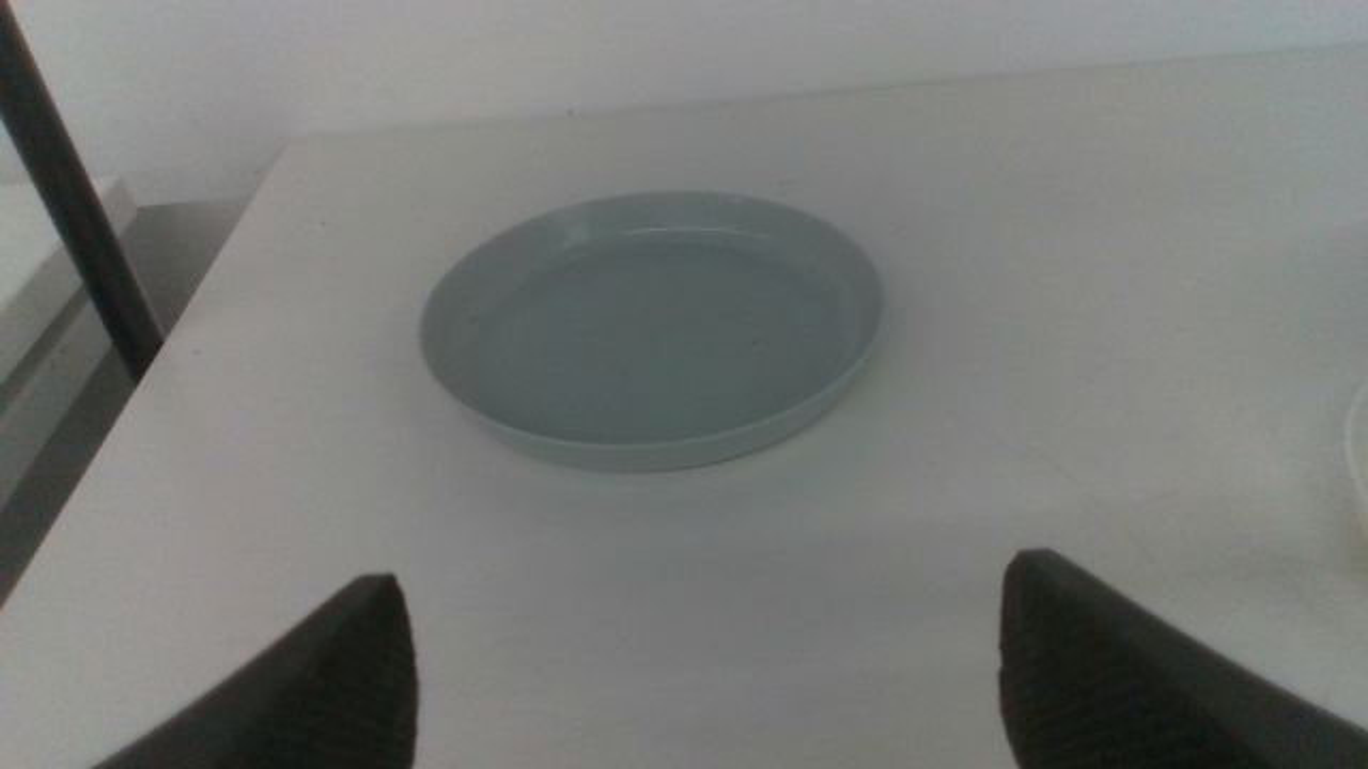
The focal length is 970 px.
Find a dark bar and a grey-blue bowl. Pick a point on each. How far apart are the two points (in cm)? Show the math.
Dark bar: at (35, 127), depth ≈ 36.7 cm
Grey-blue bowl: at (648, 330), depth ≈ 40.7 cm
Difference across the image ≈ 24.3 cm
Depth difference = 40.7 - 36.7 = 4.0 cm
Straight-line distance = √(difference across the image² + depth difference²) = √(24.3² + 4.0²) = 24.6 cm
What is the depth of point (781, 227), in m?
0.452
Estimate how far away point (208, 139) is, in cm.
60.3
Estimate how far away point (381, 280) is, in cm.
45.9
